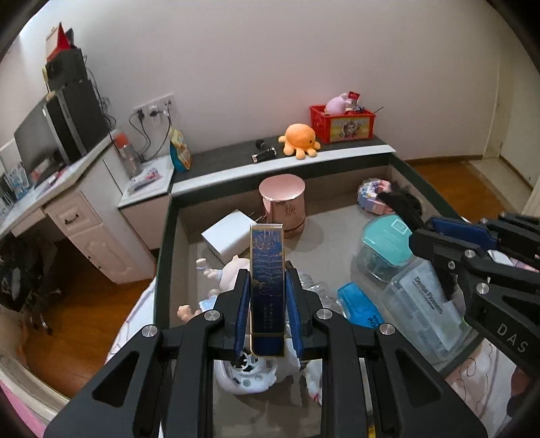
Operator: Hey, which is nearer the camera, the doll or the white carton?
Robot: The doll is closer.
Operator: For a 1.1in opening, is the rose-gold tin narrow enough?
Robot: No.
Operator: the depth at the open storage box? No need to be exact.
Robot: Close to 7in.
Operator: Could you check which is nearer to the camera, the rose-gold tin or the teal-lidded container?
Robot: The teal-lidded container sits closer.
